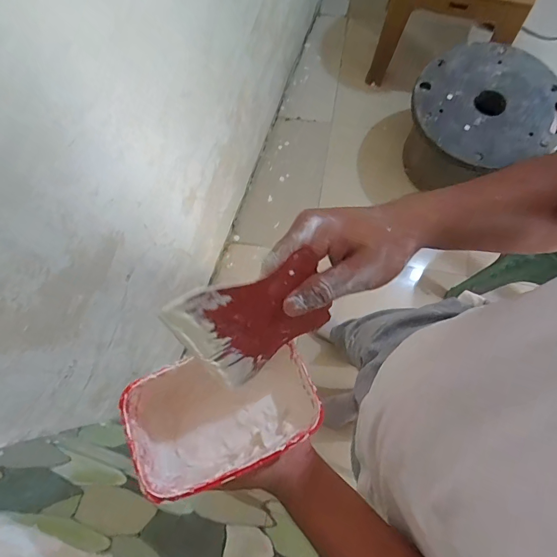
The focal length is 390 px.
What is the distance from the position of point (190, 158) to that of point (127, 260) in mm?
337

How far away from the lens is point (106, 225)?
72.2 centimetres

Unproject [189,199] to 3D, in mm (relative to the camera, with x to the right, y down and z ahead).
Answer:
(-255, -227, 1104)

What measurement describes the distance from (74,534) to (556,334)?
54.8cm

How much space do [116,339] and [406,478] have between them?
2.549 feet

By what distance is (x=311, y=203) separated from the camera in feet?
5.611

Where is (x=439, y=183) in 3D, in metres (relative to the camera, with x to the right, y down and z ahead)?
(0.599, -0.353, 1.433)

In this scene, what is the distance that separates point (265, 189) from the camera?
5.376ft

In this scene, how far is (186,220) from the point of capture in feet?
3.725

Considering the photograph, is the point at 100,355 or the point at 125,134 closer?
the point at 125,134

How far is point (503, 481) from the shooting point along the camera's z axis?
23.6 cm

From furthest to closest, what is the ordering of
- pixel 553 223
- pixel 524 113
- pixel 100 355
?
pixel 524 113 → pixel 100 355 → pixel 553 223

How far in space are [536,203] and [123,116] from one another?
0.672 meters

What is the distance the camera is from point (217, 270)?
58.77 inches

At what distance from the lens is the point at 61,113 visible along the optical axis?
1.860 feet

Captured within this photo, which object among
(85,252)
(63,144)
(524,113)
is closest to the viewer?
(63,144)

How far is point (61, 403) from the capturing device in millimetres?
776

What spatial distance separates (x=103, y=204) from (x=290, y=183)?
1076 millimetres

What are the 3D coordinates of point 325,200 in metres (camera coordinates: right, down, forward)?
(0.219, -0.366, 1.813)

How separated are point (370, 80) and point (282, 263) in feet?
6.161

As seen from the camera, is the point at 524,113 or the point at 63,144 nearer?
the point at 63,144

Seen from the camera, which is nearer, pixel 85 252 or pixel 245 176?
pixel 85 252

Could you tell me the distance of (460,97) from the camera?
131.3 cm
